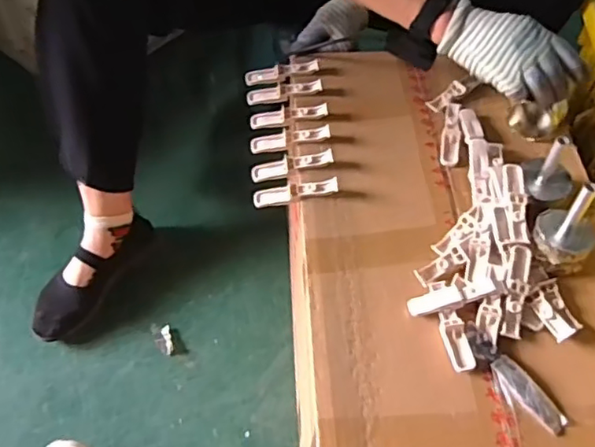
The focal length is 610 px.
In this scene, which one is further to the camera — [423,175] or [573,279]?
[423,175]

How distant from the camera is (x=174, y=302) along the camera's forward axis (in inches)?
39.52

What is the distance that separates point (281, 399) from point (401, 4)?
1.868ft

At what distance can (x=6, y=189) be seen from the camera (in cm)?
111.7

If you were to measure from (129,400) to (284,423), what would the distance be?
9.01 inches

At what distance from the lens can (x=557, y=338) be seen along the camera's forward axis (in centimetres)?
60.0

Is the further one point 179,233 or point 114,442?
point 179,233

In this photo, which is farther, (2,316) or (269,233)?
(269,233)

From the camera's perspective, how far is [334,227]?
678mm

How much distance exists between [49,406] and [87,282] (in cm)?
18.4

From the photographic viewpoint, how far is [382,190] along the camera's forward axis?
713mm

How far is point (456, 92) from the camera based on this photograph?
0.79 meters

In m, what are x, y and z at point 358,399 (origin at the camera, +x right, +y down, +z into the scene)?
(0.058, 0.166, 0.573)

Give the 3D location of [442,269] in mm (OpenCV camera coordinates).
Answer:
(154, 49, 643)

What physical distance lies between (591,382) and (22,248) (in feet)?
2.87

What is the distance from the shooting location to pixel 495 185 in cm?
69.2

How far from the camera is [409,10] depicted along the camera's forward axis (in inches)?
28.85

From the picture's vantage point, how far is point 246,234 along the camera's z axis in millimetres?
1096

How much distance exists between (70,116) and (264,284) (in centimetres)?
40.8

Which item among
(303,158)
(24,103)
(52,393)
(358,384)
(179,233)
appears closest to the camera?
(358,384)

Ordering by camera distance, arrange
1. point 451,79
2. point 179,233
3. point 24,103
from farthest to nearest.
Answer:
point 24,103 → point 179,233 → point 451,79

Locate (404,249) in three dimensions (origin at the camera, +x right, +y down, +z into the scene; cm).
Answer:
(11.7, 2.8, 66.7)

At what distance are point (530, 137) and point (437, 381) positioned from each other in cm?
34.3
